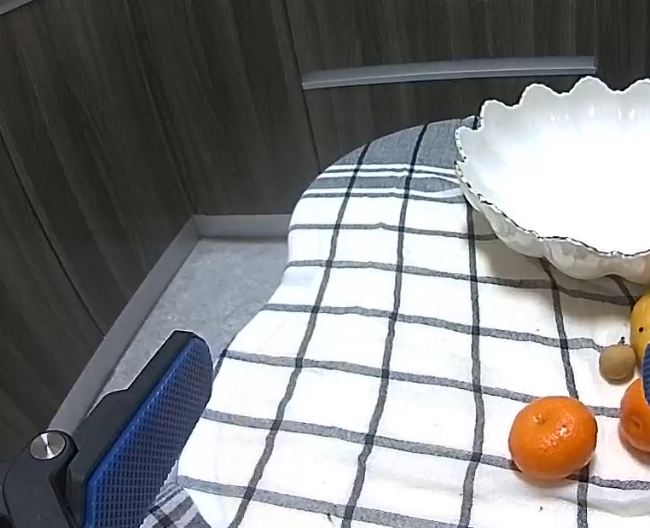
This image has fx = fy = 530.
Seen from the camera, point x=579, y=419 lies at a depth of 23 centimetres.
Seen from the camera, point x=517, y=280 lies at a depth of 38 centimetres.
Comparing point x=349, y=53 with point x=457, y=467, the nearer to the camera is point x=457, y=467.
